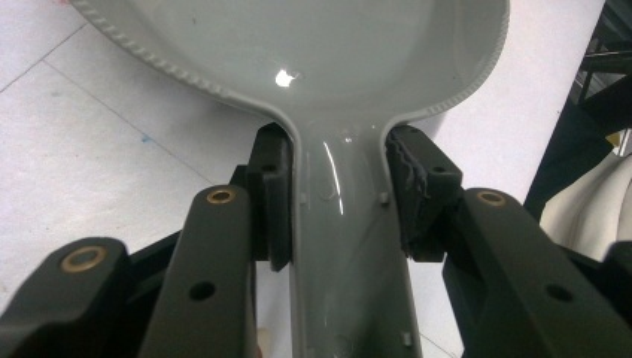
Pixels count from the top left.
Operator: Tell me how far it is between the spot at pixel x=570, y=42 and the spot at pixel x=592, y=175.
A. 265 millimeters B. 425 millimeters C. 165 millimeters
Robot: C.
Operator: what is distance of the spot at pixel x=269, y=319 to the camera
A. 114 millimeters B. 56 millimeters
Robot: A.
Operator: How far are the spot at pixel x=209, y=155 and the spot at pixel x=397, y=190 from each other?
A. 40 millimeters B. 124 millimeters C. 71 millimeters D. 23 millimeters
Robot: C.
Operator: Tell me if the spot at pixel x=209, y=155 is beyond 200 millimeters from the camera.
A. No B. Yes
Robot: A.
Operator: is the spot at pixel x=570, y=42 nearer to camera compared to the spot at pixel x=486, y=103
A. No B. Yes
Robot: A.
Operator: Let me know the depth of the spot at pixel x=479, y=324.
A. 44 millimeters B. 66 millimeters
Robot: B.
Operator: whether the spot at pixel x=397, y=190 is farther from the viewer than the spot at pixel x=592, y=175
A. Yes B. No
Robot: B.
